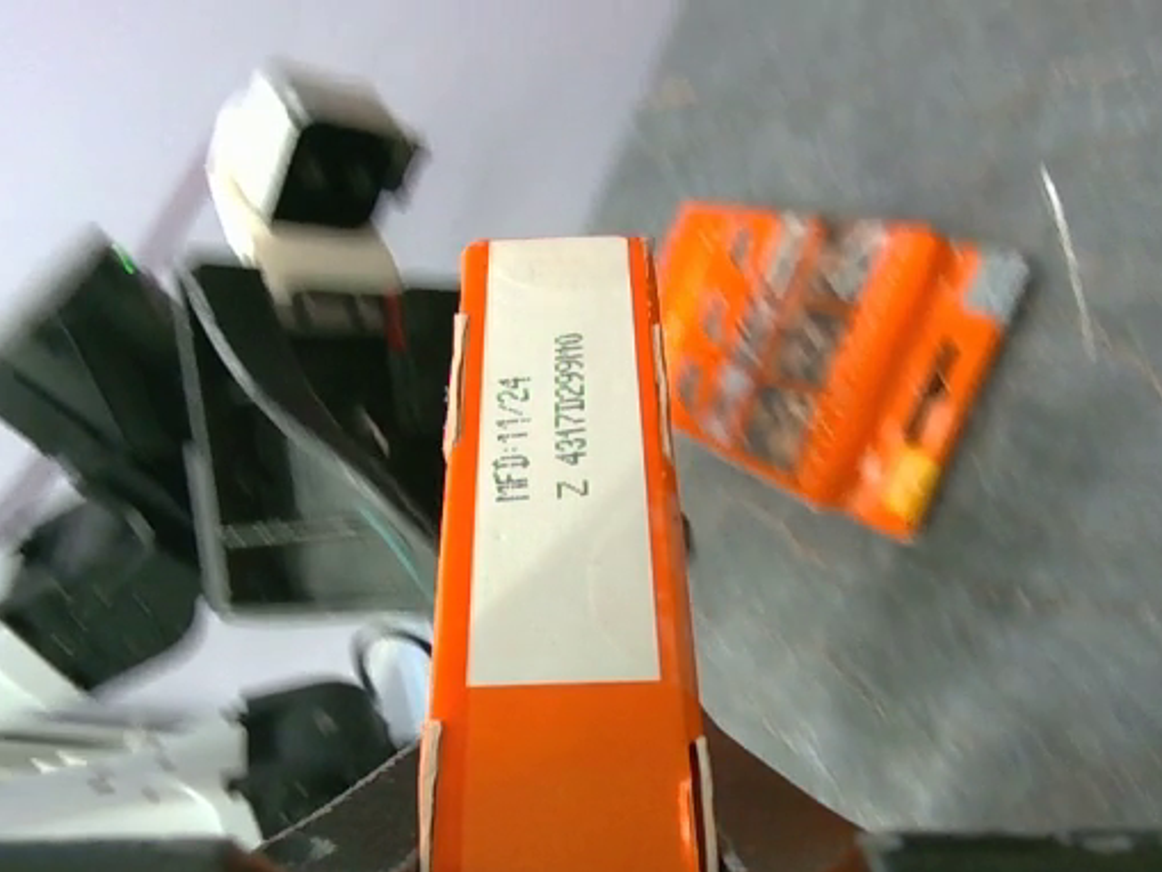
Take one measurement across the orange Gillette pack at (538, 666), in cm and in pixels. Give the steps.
Physical size ≈ 2.3 cm
Edge pixels: (434, 666), (695, 666)
Size in pixels = 695 − 434 = 261 px
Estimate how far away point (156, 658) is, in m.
0.366
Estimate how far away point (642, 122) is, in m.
0.557
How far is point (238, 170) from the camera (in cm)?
28.1
